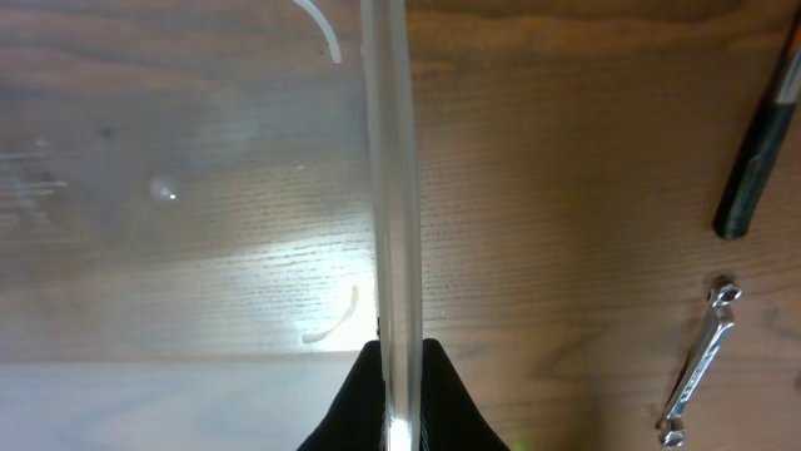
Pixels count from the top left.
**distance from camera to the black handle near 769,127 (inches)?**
8.4

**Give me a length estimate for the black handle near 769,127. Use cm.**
7.8

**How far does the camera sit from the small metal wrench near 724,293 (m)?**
0.270

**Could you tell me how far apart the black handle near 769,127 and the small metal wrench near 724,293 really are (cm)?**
11.5

